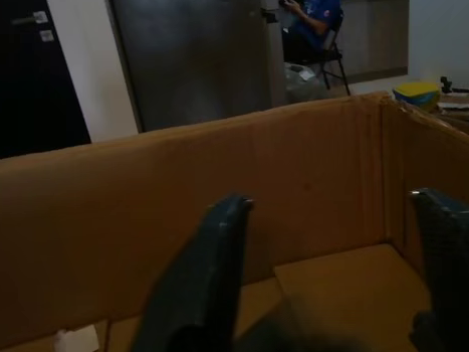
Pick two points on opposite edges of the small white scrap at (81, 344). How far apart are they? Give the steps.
True size ≈ 5.0 cm
Edges: (54, 351), (98, 341)
Size in the image = sqrt((98 - 54)^2 + (351 - 341)^2) = 45 px
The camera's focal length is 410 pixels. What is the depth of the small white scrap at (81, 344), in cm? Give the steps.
Distance from the camera = focal length * true size / size in the image = 410 * 5.0 / 45 = 45.6 cm
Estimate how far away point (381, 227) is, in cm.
55.7
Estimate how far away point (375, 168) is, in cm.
52.9
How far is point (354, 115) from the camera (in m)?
0.511
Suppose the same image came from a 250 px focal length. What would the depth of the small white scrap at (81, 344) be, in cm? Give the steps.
Distance from the camera = focal length * true size / size in the image = 250 * 5.0 / 45 = 27.8 cm
